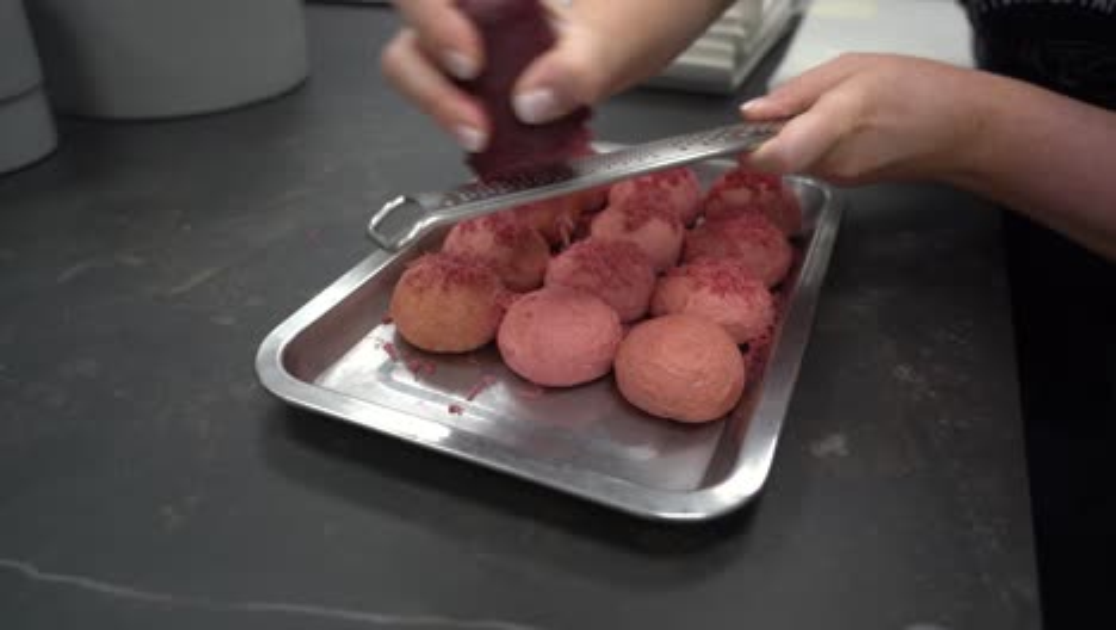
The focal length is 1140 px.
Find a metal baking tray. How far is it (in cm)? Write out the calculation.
Pixel: (537, 418)
Endpoints: (261, 375), (785, 409)
Apparent size = sqrt((785 - 261)^2 + (409 - 375)^2) = 525 px
Physical size ≈ 27.5 cm
Distance from the camera = focal length * physical size / apparent size = 1140 * 27.5 / 525 = 59.7 cm
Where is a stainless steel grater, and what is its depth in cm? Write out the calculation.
Pixel: (559, 180)
Endpoints: (368, 227), (778, 127)
Apparent size = sqrt((778 - 368)^2 + (227 - 127)^2) = 422 px
Physical size ≈ 21.2 cm
Distance from the camera = focal length * physical size / apparent size = 1140 * 21.2 / 422 = 57.3 cm
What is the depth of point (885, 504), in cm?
53.9
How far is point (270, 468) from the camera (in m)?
0.565
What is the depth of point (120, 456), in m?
0.572
